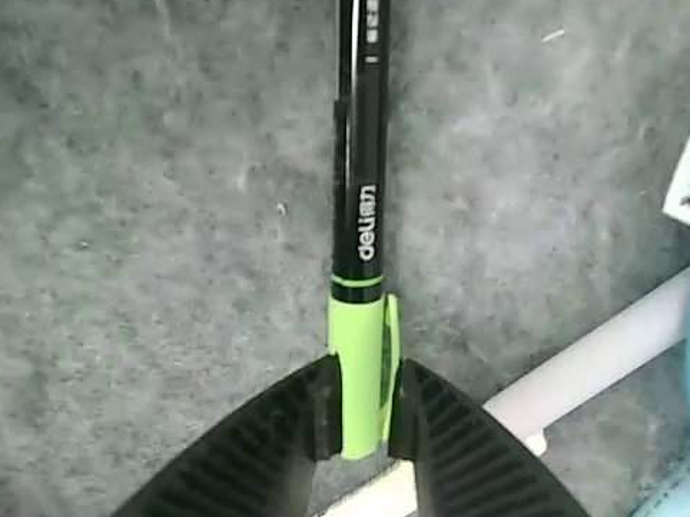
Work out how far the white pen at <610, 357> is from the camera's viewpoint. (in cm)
14 centimeters
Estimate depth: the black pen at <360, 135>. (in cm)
12 centimeters
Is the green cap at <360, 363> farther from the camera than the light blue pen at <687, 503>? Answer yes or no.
no
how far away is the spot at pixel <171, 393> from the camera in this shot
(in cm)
16 centimeters
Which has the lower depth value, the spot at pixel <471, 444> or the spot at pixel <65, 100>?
the spot at pixel <471, 444>
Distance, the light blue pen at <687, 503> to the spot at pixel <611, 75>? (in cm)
10 centimeters
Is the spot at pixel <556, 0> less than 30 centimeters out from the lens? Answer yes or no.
yes
